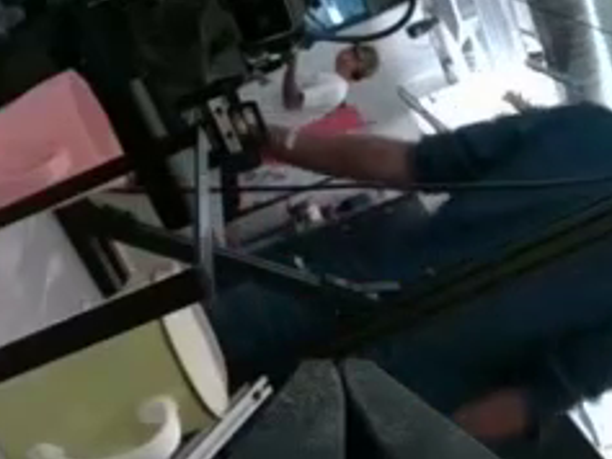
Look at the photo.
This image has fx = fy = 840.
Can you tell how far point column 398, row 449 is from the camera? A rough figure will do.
From where the picture was taken, point column 398, row 449 is about 3 in away.
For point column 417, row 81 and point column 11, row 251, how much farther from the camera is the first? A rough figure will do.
Subtracting the depth of point column 11, row 251 from that of point column 417, row 81 gives 158 in.
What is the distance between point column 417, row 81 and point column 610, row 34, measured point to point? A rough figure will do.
Measured point to point, point column 417, row 81 and point column 610, row 34 are 42 in apart.
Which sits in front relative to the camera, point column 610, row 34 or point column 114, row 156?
In the comparison between point column 610, row 34 and point column 114, row 156, the closer to the camera is point column 114, row 156.
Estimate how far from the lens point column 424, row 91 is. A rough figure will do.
The estimated depth of point column 424, row 91 from the camera is 183 in.
